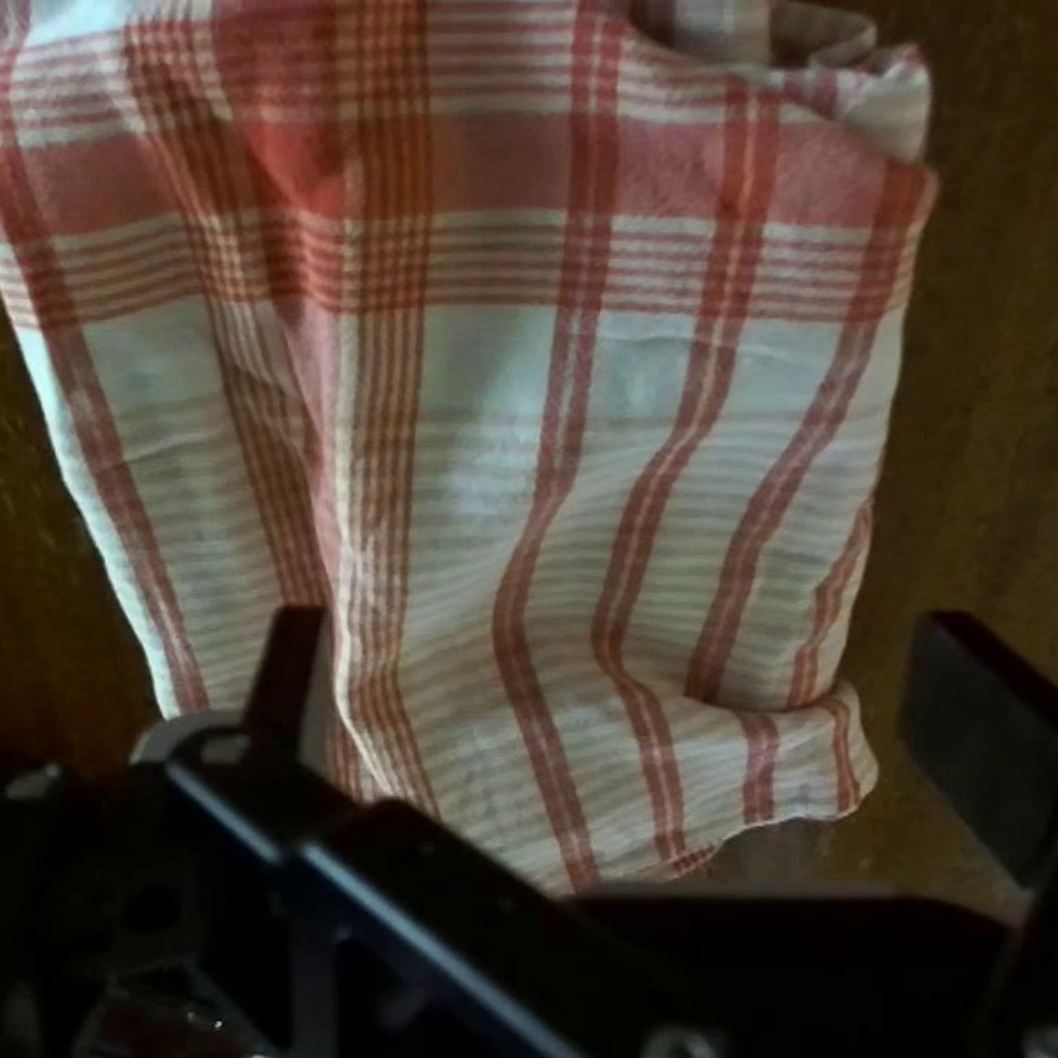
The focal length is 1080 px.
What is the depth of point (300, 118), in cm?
19.7
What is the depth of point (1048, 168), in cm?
24.4
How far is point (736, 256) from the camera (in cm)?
21.1
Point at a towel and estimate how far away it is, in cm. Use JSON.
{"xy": [454, 262], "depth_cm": 21.5}
